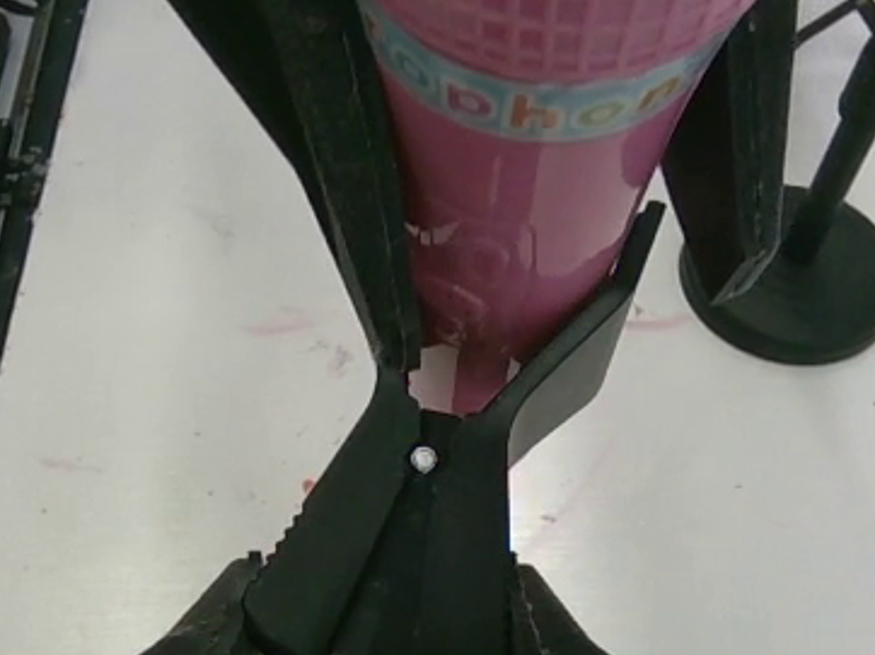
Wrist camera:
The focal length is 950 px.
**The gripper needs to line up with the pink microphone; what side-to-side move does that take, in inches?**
0.6 inches right

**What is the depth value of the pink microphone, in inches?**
about 2.7 inches

